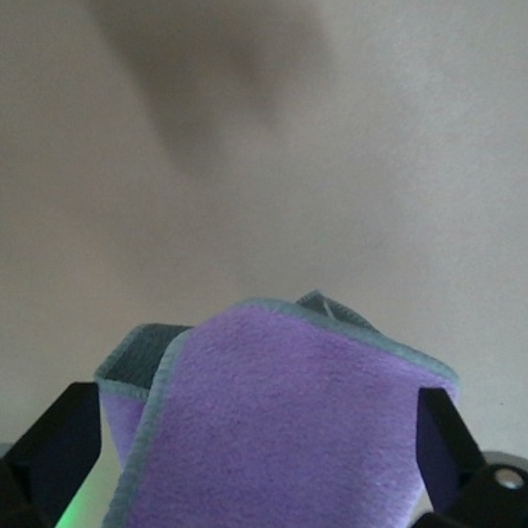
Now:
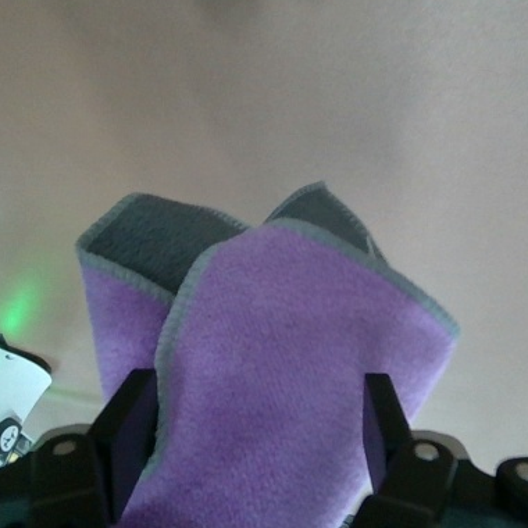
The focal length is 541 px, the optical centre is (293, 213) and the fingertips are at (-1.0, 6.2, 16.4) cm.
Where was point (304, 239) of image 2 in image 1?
[272, 314]
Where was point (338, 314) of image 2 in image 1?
[314, 378]
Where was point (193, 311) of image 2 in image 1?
[172, 395]
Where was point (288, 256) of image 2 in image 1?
[260, 331]
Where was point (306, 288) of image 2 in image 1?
[282, 358]
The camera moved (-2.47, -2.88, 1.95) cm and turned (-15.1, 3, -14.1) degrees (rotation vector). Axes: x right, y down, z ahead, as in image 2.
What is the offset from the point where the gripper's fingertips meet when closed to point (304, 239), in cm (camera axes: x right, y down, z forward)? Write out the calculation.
Match in image 1: (272, 314)
Lens distortion: small
Corrected for the turn = (272, 314) rotated by (15.1, -3, 14.1) degrees = (238, 160)
Shift in y = 160 - 239 = -79 px
Pixels from centre = 160 - 213 = -53 px
Depth = (focal length · move down - pixels from centre · move ahead) / shift = (541 · (-2.88) - (-53) · 1.95) / (-79) = (-1558.08 - (-103.35)) / (-79) = -1454.73 / (-79) = 18.4 cm
Right of the camera = (x - centre x) · depth / focal length = (304 - 293) · 18.4 / 541 = 0.4 cm
Down from the camera = (y - centre y) · depth / focal length = (239 - 213) · 18.4 / 541 = 0.9 cm
Offset = (right, down, depth) - fingertips = (0.4, 0.9, 18.4) - (-1.0, 6.2, 16.4) = (1.4, -5.3, 2.0) cm
Would closing now pinch that exact spot? no
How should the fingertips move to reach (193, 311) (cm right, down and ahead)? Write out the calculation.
Match in image 1: (172, 395)
Lens distortion: small
Corrected for the turn = (172, 395) rotated by (15.1, -3, 14.1) degrees = (125, 212)
Shift in y = 212 - 311 = -99 px
Pixels from centre = 212 - 213 = -1 px
Depth = (focal length · move down - pixels from centre · move ahead) / shift = (541 · (-2.88) - (-1) · 1.95) / (-99) = (-1558.08 - (-1.95)) / (-99) = -1556.13 / (-99) = 15.7 cm
Right of the camera = (x - centre x) · depth / focal length = (193 - 293) · 15.7 / 541 = -2.9 cm
Down from the camera = (y - centre y) · depth / focal length = (311 - 213) · 15.7 / 541 = 2.8 cm
Offset = (right, down, depth) - fingertips = (-2.9, 2.8, 15.7) - (-1.0, 6.2, 16.4) = (-1.9, -3.4, -0.7) cm
Would closing now pinch that exact spot? no
